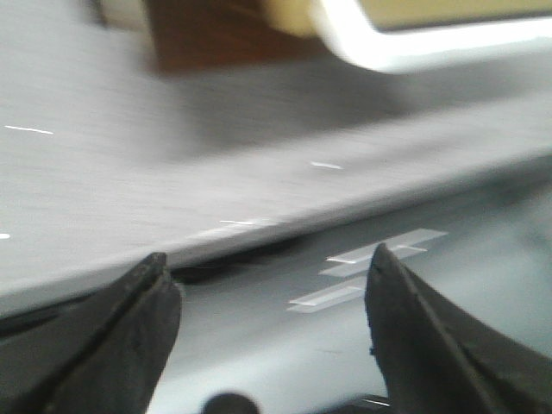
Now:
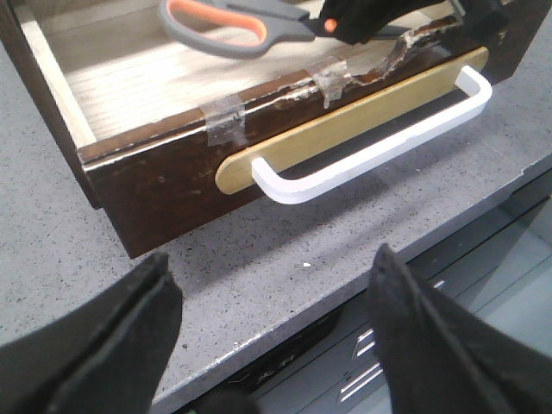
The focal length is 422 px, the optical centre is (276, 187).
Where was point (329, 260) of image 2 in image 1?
[343, 167]
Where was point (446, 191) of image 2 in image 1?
[483, 134]
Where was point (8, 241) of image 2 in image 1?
out of view
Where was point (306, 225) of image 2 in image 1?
[328, 123]
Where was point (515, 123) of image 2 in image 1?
out of view
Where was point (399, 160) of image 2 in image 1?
[445, 86]
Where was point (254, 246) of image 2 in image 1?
[267, 128]
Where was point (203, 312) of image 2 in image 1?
[196, 180]
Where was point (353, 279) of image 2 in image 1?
[363, 194]
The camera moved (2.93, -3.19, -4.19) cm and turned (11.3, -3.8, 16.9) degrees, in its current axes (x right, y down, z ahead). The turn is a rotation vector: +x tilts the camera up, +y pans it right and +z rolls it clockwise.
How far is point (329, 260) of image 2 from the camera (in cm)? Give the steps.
In image 1: (343, 167)
Lens distortion: small
With the camera's turn undone = (343, 167) rotated by (-11.3, 3.8, -16.9) degrees = (376, 227)
Disparity in x = 376 - 329 = 47 px
Pixels from centre = 376 - 276 = 100 px
Depth = (focal length * move right - pixels from centre * move ahead) / disparity = (422 * 2.93 - 100 * (-4.19)) / 47 = (1236.46 - (-419)) / 47 = 1655.46 / 47 = 35.2 cm
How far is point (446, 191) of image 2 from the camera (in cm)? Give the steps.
In image 1: (483, 134)
Lens distortion: small
With the camera's turn undone = (483, 134) rotated by (-11.3, 3.8, -16.9) degrees = (501, 153)
Disparity in x = 501 - 446 = 55 px
Pixels from centre = 501 - 276 = 225 px
Depth = (focal length * move right - pixels from centre * move ahead) / disparity = (422 * 2.93 - 225 * (-4.19)) / 55 = (1236.46 - (-942.75)) / 55 = 2179.21 / 55 = 39.6 cm
